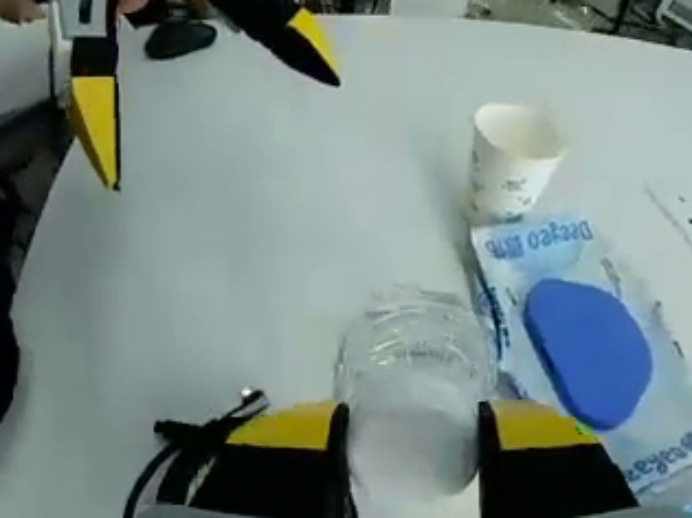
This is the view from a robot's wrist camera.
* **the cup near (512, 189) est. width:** 2.5 inches
